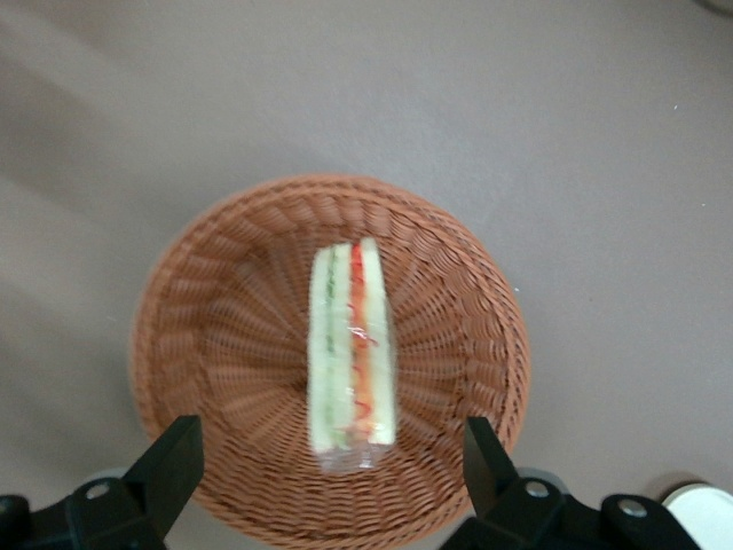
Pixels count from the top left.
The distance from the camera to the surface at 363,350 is 10.8 inches.
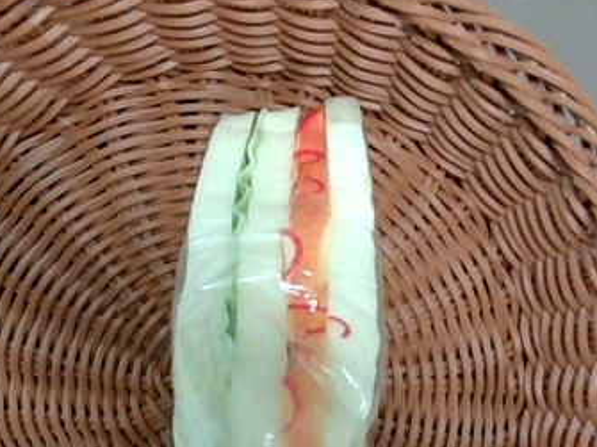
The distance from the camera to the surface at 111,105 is 9.5 inches.
